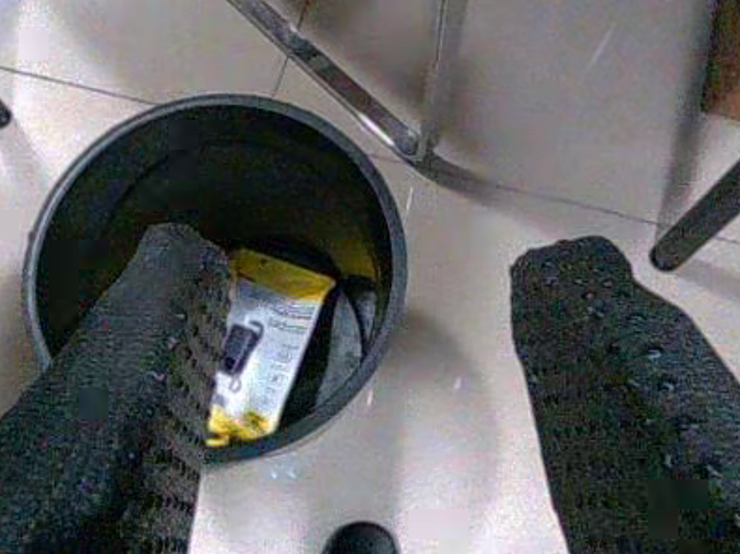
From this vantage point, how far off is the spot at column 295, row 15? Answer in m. 0.822 meters
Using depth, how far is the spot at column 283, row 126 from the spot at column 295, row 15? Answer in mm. 359 millimeters
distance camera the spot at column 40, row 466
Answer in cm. 6.1 centimeters
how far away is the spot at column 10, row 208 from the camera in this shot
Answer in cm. 75.4 centimeters
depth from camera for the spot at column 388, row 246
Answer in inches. 19.5 inches
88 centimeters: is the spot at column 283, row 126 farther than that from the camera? no
